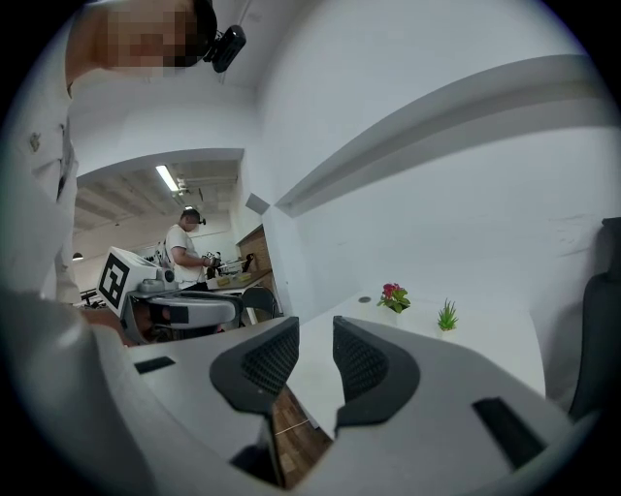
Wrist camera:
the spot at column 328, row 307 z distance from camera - 118.8 centimeters
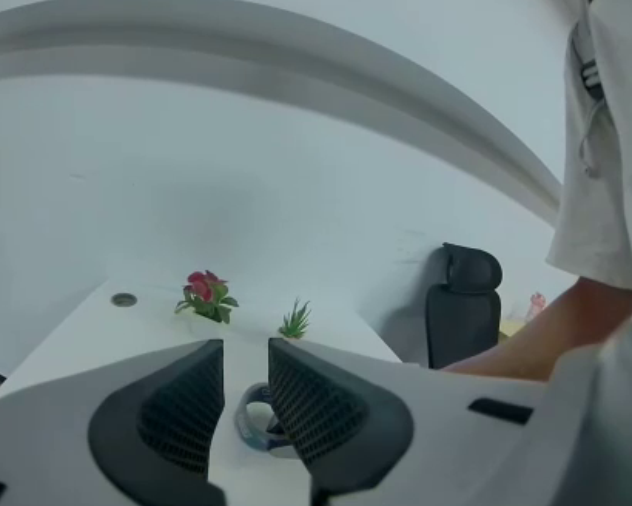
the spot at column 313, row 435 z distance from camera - 7.9 centimeters
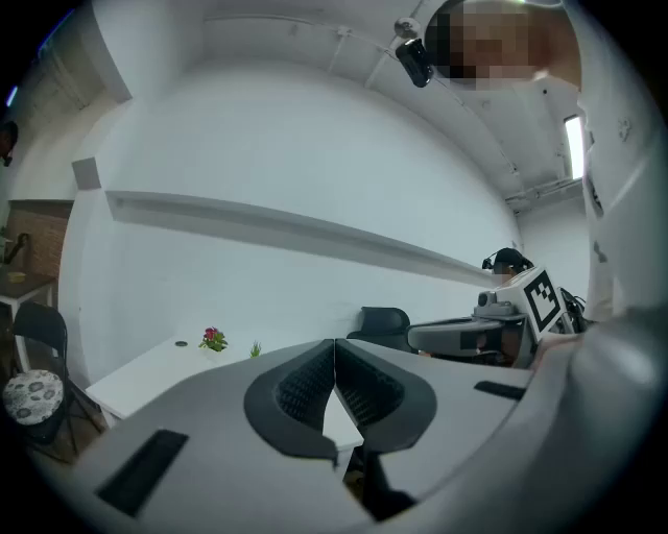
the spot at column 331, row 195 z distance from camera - 74.7 centimeters
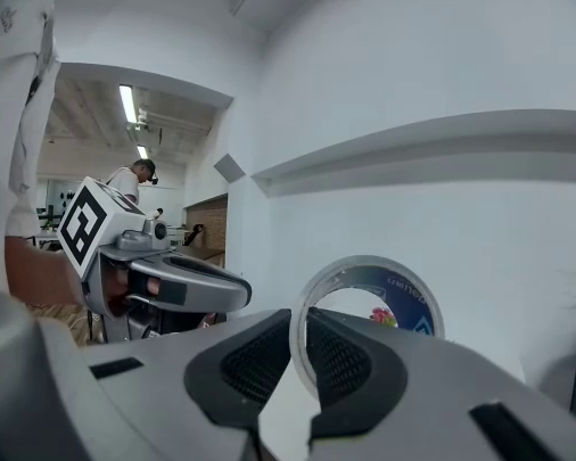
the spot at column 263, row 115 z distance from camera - 107.2 centimeters
